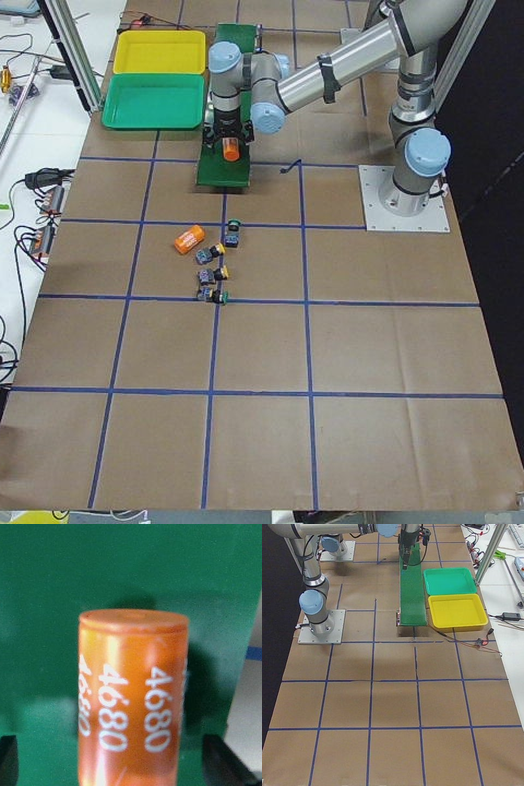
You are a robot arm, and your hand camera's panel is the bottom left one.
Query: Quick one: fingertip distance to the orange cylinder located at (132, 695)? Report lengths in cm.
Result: roughly 5.7 centimeters
